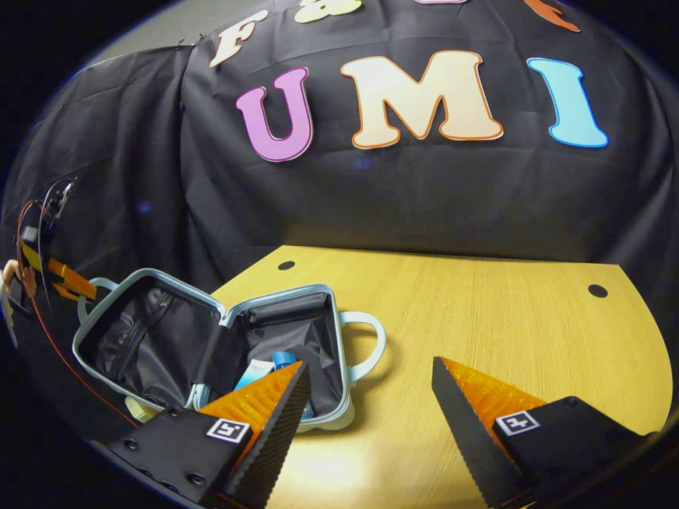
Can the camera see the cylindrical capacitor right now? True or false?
false
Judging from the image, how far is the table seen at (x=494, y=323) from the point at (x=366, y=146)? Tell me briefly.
roughly 54.7 cm
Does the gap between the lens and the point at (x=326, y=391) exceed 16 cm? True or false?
true
